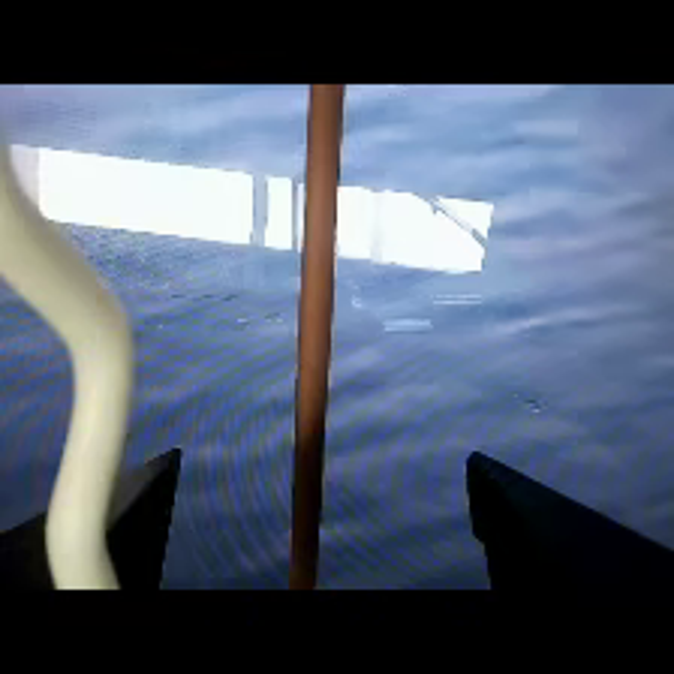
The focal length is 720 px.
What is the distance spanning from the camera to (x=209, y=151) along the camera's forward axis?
0.586 ft

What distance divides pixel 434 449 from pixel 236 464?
0.056 m

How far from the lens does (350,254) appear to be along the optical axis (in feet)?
0.602

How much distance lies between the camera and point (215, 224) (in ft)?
0.603

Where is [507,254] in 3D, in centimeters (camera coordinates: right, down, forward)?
(4.8, -2.4, 18.0)

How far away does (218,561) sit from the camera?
0.700 ft

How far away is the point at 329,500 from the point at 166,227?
0.290 ft

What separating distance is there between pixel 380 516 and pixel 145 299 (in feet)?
0.292

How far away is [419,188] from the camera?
0.177 meters

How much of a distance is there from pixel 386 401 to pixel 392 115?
0.241 ft

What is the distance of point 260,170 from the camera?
7.04 inches

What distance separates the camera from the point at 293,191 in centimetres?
18.0

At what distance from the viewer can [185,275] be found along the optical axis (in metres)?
0.188

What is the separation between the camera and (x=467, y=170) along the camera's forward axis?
175 millimetres

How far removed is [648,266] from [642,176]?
0.073ft

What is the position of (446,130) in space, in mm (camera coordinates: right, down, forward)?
(31, -52, 173)

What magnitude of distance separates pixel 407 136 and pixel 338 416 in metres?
0.075

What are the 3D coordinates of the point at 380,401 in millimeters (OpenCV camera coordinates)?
(17, 14, 195)
